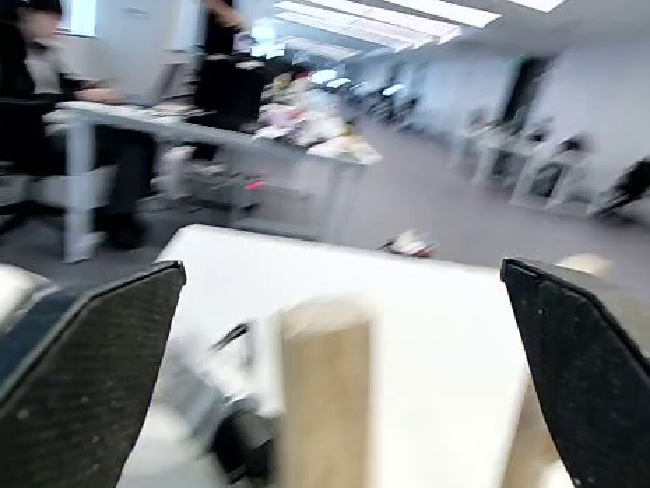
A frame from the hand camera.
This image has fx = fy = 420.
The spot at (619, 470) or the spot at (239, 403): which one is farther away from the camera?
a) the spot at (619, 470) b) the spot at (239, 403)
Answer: b
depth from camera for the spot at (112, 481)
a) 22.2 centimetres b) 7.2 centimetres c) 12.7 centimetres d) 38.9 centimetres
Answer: b
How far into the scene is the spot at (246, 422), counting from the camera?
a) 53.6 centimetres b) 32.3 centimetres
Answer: b
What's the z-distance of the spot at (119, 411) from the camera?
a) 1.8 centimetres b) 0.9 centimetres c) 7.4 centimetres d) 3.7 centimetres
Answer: c
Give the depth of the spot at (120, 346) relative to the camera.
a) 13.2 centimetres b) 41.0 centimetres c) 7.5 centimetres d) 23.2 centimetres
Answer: c
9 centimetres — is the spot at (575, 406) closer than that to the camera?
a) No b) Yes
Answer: b
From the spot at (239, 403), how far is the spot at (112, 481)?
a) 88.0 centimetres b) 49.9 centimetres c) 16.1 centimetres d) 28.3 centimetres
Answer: d
